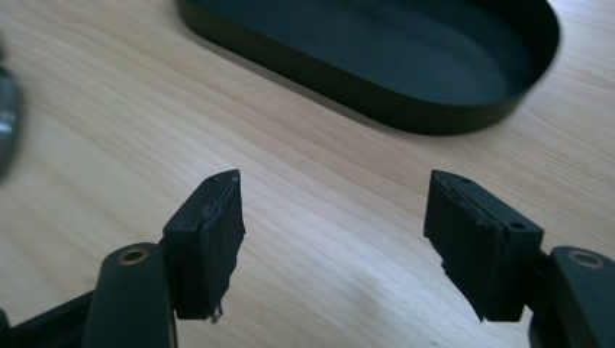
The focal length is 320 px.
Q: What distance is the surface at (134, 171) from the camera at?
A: approx. 18.6 cm
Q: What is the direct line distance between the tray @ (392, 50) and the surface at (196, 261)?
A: approx. 21.5 cm
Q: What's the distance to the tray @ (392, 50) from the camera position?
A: approx. 23.1 cm
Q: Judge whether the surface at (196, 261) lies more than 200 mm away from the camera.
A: nope
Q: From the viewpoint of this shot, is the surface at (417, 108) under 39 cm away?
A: yep
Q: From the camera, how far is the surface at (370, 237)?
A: approx. 16.6 cm
